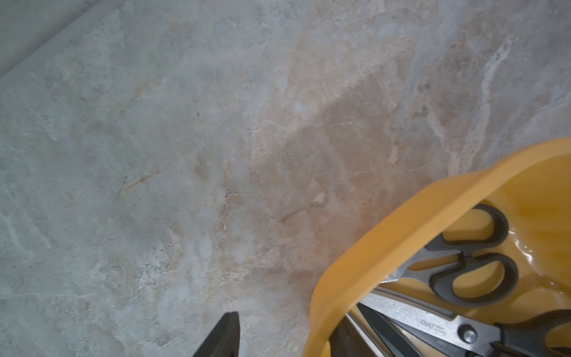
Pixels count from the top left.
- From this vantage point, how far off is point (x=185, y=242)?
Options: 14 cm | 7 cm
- 14 cm
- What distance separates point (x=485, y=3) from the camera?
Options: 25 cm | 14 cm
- 14 cm
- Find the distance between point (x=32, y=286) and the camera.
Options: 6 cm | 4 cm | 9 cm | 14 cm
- 14 cm
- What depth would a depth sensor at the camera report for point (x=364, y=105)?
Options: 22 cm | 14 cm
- 14 cm
